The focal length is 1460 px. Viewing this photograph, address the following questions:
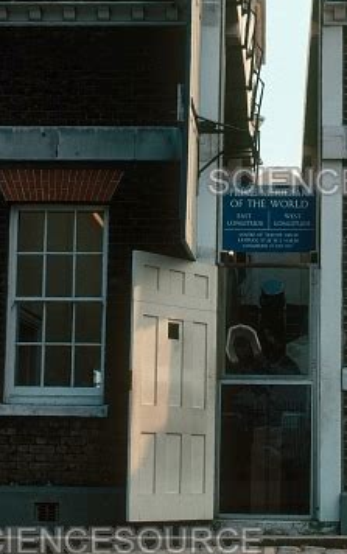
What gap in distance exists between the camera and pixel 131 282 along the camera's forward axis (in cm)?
1384

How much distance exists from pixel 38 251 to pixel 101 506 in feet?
8.82

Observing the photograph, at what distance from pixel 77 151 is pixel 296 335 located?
9.66ft

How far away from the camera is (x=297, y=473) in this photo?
48.2ft

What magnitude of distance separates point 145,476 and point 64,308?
230 cm

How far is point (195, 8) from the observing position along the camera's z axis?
13747 mm

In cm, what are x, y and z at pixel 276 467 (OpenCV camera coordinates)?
(103, 191, 1474)

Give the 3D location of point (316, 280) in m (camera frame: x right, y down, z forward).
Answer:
(1.45, 0.04, 14.74)

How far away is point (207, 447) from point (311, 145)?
13.9m

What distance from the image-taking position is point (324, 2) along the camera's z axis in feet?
48.8

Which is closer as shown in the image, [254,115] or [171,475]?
[171,475]

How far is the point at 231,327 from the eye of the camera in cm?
1518

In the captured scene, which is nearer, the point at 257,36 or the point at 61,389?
the point at 61,389

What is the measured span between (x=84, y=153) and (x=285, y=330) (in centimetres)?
276

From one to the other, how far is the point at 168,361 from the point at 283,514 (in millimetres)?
1995

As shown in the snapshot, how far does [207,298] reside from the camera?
14.7 metres

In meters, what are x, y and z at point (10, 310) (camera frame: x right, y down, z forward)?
(-1.68, 0.34, 15.10)

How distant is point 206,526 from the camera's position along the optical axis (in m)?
14.5

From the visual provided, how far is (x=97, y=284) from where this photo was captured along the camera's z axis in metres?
15.1

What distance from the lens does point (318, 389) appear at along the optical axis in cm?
1453

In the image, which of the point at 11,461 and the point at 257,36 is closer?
the point at 11,461
